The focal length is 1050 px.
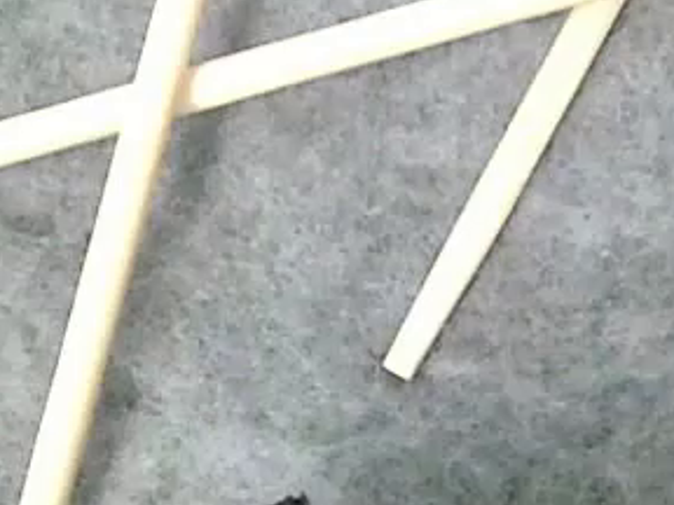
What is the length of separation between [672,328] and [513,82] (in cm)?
4.0

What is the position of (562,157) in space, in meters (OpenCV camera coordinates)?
(0.031, -0.013, 0.144)

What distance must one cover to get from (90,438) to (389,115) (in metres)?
0.060

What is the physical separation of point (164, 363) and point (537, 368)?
0.165ft

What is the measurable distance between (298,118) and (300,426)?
0.141 feet

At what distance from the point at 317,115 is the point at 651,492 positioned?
0.223 feet

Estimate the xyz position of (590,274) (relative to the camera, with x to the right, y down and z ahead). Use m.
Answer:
(0.034, 0.003, 0.139)

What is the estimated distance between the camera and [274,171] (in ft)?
0.487

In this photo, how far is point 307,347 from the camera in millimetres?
142

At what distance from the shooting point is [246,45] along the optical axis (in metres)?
0.154

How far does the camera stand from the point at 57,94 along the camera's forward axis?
15.5cm

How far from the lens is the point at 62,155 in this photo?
0.153m

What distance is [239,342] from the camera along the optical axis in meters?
0.143

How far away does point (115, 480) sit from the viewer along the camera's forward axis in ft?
0.464

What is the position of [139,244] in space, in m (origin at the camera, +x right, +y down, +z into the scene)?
(-0.027, -0.001, 0.148)

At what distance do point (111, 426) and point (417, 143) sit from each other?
57 millimetres

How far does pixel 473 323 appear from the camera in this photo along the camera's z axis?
14.0 centimetres

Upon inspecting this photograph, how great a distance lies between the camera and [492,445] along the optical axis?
0.445 feet
